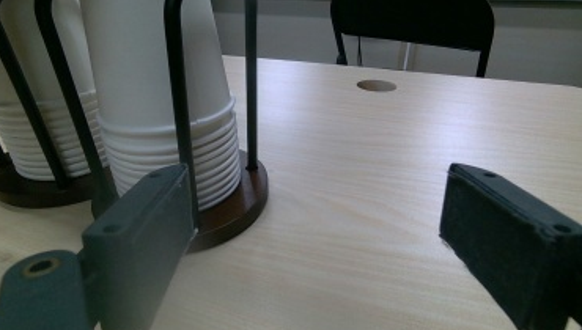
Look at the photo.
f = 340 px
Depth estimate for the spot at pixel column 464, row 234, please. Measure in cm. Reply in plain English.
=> The spot at pixel column 464, row 234 has a depth from the camera of 7.9 centimeters.
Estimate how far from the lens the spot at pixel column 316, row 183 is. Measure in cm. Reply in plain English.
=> The spot at pixel column 316, row 183 is at a depth of 24.0 centimeters.
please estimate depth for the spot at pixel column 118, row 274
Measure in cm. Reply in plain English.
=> The z-distance from the camera to the spot at pixel column 118, row 274 is 6.5 centimeters.
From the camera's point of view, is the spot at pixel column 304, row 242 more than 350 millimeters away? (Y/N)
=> N
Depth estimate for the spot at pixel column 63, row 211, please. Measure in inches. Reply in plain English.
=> The spot at pixel column 63, row 211 is at a depth of 8.3 inches.
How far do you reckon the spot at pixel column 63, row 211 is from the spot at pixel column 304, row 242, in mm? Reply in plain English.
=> The spot at pixel column 63, row 211 and the spot at pixel column 304, row 242 sit about 152 millimeters from each other.
